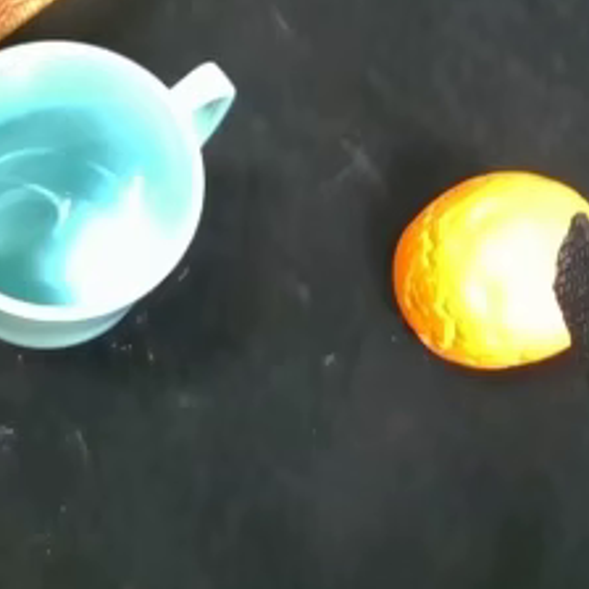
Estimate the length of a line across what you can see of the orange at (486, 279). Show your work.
Actual size ≈ 7.0 cm
Edge pixels: (467, 363), (512, 171)
Apparent size = √((512 - 467)² + (363 - 171)²) = 197 px
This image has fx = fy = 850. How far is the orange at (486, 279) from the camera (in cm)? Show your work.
Distance from the camera = focal length · actual size / apparent size = 850 · 7.0 / 197 = 30.2 cm
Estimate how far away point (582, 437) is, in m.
0.350
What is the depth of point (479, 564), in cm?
32.8
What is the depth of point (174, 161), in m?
0.246
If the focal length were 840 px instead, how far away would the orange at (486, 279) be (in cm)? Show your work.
Distance from the camera = focal length · actual size / apparent size = 840 · 7.0 / 197 = 29.8 cm
